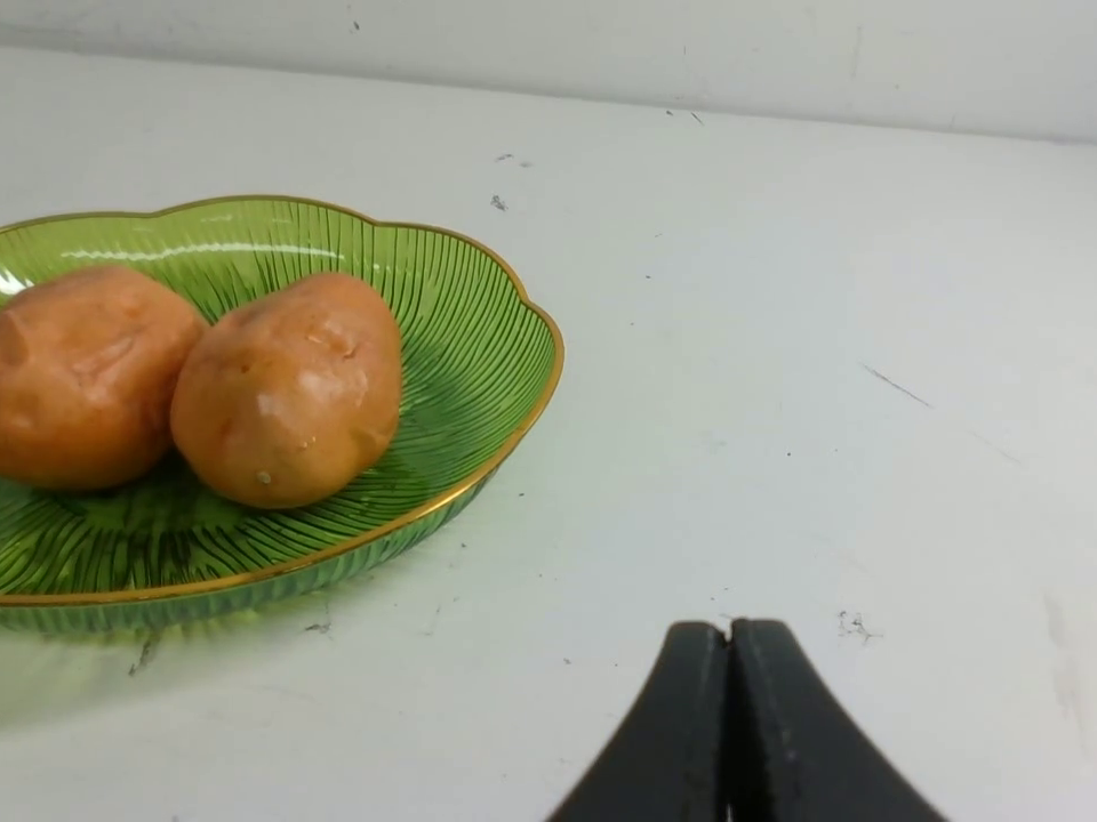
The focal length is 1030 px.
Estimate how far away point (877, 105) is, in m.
0.760
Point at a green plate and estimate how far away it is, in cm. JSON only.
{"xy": [147, 555], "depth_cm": 31.9}
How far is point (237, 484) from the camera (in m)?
0.306
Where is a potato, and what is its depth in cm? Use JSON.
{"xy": [61, 372], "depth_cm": 29.8}
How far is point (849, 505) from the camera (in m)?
0.380
